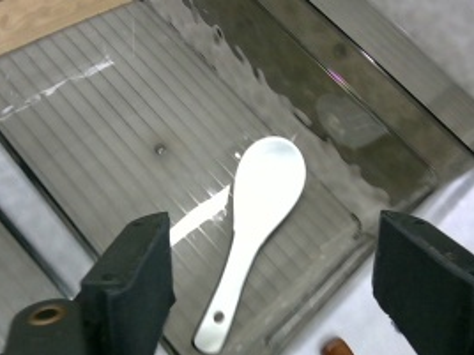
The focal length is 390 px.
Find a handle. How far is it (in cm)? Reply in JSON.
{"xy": [214, 329], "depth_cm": 20.7}
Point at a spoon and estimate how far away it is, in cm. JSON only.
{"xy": [271, 172], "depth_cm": 24.2}
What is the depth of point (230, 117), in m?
0.274
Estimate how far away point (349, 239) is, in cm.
25.8
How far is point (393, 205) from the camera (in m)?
0.272
